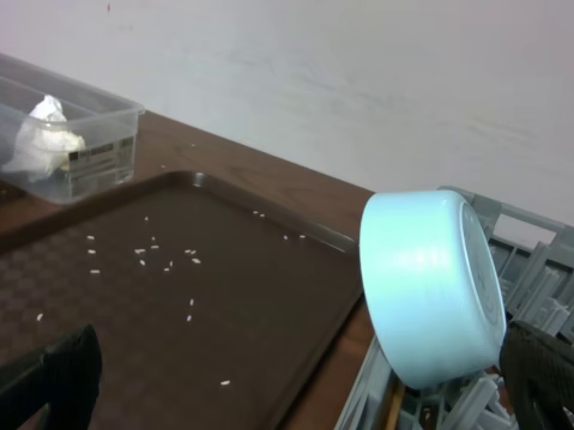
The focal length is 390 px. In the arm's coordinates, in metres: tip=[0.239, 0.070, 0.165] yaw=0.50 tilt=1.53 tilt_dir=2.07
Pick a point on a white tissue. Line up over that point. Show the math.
White tissue: pixel (44, 145)
Going straight down, the gripper lands: below the picture
Offset right in the picture: about -0.248 m
Offset up in the picture: about 0.299 m
Picture right, in the arm's axes = (cos(yaw), sin(yaw)) = (cos(0.50), sin(0.50)) = (0.878, 0.479)
Picture up, in the arm's axes = (-sin(yaw), cos(yaw)) = (-0.479, 0.878)
Move = offset right * picture right + offset up * picture up = -0.248 * (0.878, 0.479) + 0.299 * (-0.479, 0.878) = (-0.361, 0.144) m
Goal = tip + move = (0.239, 0.070) + (-0.361, 0.144) = (-0.122, 0.214) m
Length of the move = sqrt((-0.361)^2 + 0.144^2) = 0.389 m
Lined up before moving (within 0.02 m)? 0.389 >= 0.02, so no
